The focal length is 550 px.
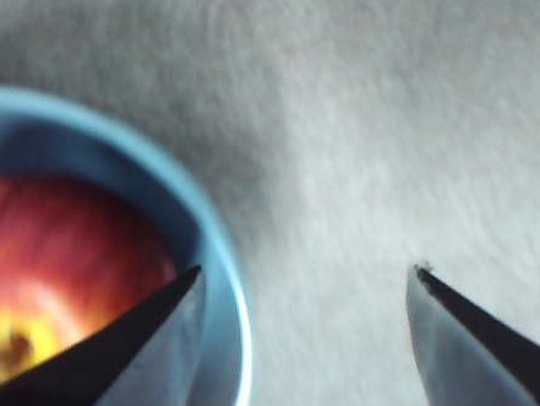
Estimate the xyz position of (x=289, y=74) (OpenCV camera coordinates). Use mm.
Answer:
(6, -42, 177)

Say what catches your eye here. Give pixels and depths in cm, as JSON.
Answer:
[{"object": "bowl", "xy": [221, 286], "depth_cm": 15.9}, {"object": "apple", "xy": [21, 272], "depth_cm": 12.9}]

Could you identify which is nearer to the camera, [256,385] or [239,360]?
[239,360]

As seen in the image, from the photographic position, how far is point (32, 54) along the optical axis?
7.17 inches

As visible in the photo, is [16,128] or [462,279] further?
[462,279]

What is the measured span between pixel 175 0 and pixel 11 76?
5.9cm

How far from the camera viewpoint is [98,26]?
17.8cm

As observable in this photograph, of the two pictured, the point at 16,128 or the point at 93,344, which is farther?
the point at 16,128

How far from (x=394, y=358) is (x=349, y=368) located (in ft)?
0.05

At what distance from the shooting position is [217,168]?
186 millimetres

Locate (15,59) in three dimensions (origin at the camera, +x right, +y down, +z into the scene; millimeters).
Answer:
(-82, -46, 183)

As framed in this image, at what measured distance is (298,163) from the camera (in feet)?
0.60

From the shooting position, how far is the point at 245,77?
0.586ft

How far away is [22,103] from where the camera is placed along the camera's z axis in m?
0.14

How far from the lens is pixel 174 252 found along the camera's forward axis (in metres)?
0.16

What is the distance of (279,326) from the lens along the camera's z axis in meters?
0.20

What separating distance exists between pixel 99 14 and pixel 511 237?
6.05 inches
